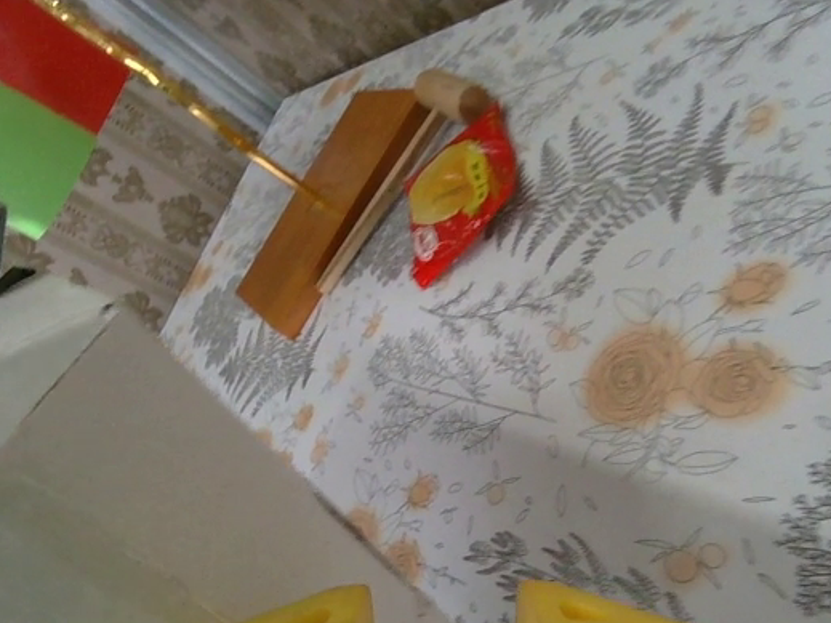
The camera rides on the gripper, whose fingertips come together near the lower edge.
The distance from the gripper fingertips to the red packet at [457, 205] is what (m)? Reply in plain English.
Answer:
The separation between the fingertips and the red packet at [457, 205] measures 0.311 meters.
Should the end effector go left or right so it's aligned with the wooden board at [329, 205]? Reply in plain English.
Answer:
Relative to the gripper, the wooden board at [329, 205] is on the left.
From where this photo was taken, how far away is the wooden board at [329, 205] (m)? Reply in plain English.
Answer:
The wooden board at [329, 205] is at a depth of 0.492 meters.
